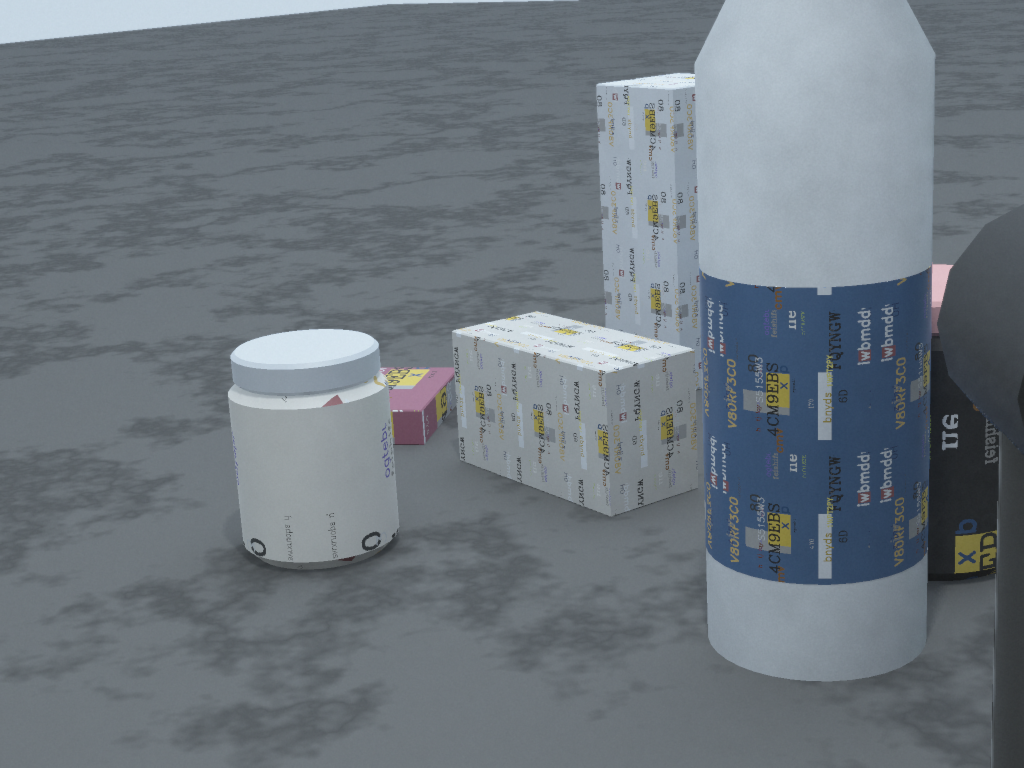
From the viewpoint of this photo, point (x=609, y=188) is 1029 mm away.
The estimated depth of the jar at (x=313, y=448) from the camera is 748 mm.
A straight line from the box at (x=577, y=410) to the jar at (x=313, y=448) would be 143 mm long.
The box at (x=577, y=410) has a depth from the camera of 819 mm.
From the viewpoint of this photo, point (x=757, y=588) is 630 mm away.
Relative to the camera, point (x=332, y=218) sits at a depth of 1729 mm.
The segment joining point (x=757, y=588) and point (x=609, y=188) has a length of 448 mm.
